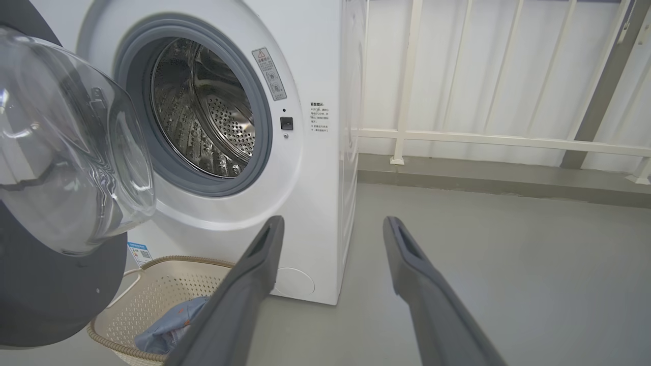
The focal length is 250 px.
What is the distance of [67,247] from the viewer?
264 millimetres

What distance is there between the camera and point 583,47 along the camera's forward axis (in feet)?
2.923

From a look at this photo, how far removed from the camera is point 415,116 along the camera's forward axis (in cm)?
117.1

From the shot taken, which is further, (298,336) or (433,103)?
(433,103)

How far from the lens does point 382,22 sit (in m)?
1.057

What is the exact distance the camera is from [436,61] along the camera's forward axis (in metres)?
1.067

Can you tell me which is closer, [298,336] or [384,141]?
[298,336]

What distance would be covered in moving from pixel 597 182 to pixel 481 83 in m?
0.678

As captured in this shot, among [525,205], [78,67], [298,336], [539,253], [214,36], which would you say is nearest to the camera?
[78,67]

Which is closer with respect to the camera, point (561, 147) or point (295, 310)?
point (295, 310)

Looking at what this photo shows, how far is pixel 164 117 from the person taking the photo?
1.770ft

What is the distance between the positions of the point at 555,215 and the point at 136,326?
4.581 feet

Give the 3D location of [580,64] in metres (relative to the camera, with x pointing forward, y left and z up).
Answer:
(0.919, -1.006, 0.467)

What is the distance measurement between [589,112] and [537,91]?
225 mm

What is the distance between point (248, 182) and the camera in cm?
50.3

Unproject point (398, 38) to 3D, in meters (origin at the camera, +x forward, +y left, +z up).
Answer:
(1.064, -0.324, 0.622)

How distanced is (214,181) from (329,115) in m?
0.299

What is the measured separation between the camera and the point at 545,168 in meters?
1.178

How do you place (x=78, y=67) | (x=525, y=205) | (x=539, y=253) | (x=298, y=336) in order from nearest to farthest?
(x=78, y=67)
(x=298, y=336)
(x=539, y=253)
(x=525, y=205)

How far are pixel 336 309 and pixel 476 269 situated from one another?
0.429 meters

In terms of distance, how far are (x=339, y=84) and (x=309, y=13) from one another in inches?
4.05

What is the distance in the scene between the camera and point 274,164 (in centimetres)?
46.9

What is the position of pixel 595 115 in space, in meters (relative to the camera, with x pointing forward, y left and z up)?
(0.973, -1.127, 0.280)
